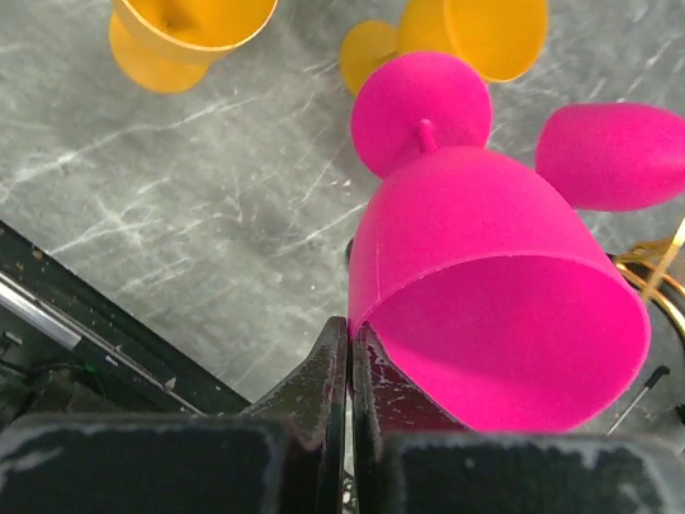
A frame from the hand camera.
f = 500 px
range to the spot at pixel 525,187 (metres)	0.13
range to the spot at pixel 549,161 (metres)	0.37
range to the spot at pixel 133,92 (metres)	0.38
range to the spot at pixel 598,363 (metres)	0.15
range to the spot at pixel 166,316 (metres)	0.42
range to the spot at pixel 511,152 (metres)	0.54
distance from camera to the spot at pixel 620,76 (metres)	0.59
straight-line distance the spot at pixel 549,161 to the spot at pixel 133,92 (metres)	0.32
